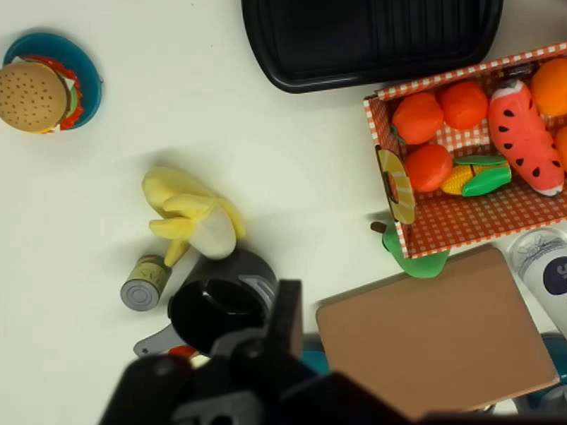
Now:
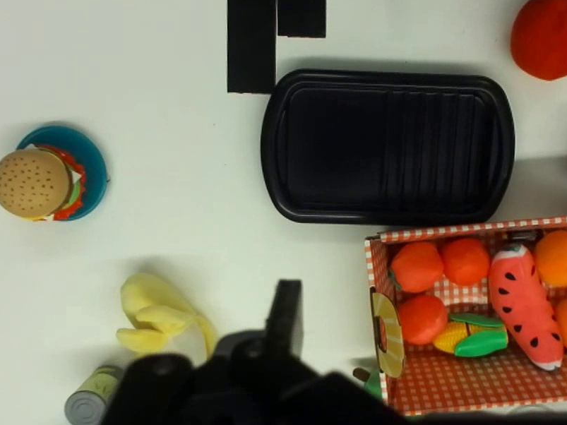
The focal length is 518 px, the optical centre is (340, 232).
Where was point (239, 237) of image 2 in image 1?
[241, 117]
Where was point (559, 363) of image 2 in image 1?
[561, 187]
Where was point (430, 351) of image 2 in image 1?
[439, 196]
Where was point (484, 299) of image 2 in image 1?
[486, 139]
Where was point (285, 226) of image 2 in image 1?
[284, 100]
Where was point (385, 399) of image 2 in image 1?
[402, 246]
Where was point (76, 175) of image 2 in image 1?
[69, 81]
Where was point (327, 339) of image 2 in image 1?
[340, 201]
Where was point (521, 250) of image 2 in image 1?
[517, 85]
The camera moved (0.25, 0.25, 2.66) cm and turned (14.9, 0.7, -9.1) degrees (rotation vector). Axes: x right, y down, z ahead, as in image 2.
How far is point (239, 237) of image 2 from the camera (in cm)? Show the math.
Same point in image 1: (241, 117)
Lens distortion: small
With the camera's turn undone = (241, 117) rotated by (-14.9, -0.7, 9.1) degrees = (246, 239)
Shift in x = 246 - 239 = 7 px, too small to triangulate
Estimated depth ~ 56.4 cm
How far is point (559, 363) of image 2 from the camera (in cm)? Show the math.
Same point in image 1: (561, 187)
Lens distortion: small
With the camera's turn undone = (561, 187) rotated by (-14.9, -0.7, 9.1) degrees = (551, 358)
Shift in x = 551 - 559 = -8 px, too small to triangulate
Estimated depth ~ 53.4 cm
